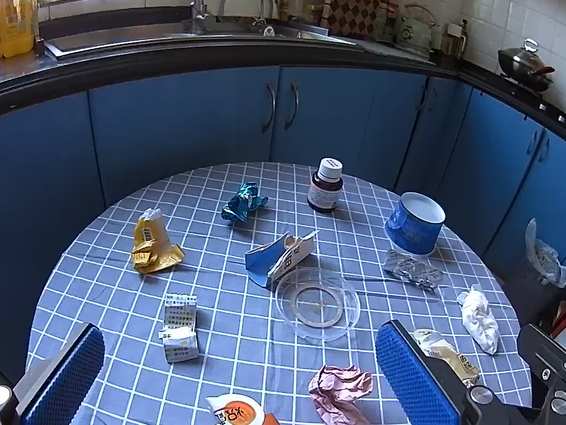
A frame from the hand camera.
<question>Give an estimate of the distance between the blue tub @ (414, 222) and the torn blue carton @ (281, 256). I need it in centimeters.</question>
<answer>18.8 cm</answer>
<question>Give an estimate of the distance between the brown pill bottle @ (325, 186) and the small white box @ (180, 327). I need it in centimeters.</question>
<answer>26.8 cm</answer>
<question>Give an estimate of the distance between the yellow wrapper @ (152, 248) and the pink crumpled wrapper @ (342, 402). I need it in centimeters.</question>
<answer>25.1 cm</answer>
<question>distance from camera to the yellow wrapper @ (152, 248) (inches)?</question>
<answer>14.2 in</answer>
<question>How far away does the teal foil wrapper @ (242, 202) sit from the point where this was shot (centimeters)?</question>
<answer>40.8 cm</answer>
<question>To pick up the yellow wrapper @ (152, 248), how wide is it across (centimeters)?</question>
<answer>4.9 cm</answer>
